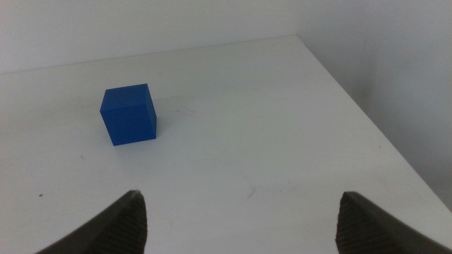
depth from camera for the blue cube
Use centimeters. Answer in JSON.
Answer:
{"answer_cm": 36.3}
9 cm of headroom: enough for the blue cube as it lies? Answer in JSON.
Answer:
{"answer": true}
